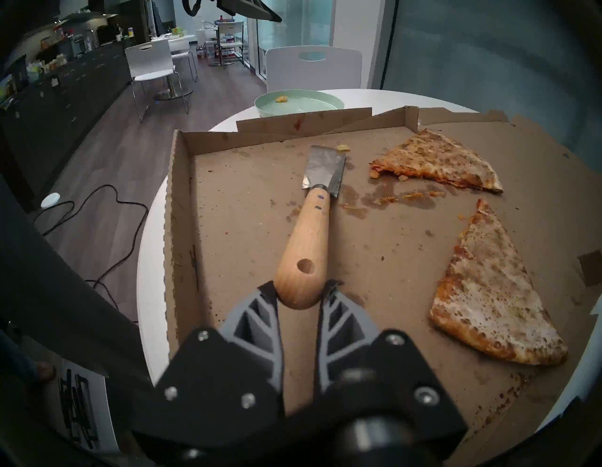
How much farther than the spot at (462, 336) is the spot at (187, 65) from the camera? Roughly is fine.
392 centimeters
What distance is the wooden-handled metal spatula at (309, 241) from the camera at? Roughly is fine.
13 centimeters
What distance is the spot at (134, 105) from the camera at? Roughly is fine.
278 centimeters
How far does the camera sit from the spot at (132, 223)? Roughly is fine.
128 centimeters
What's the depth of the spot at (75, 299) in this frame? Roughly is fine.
24 centimeters
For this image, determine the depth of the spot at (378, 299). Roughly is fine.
18 centimeters
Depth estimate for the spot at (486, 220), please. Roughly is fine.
23 centimeters
